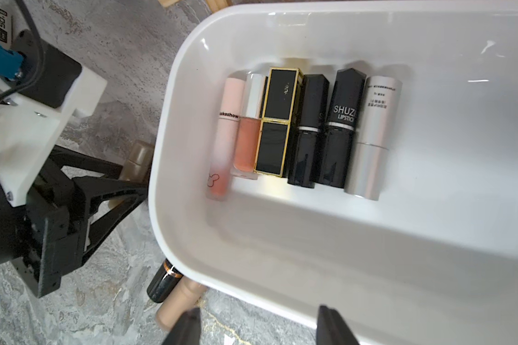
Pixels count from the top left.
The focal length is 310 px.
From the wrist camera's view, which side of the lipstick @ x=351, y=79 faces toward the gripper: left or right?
left
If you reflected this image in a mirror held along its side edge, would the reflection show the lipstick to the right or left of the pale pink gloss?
left
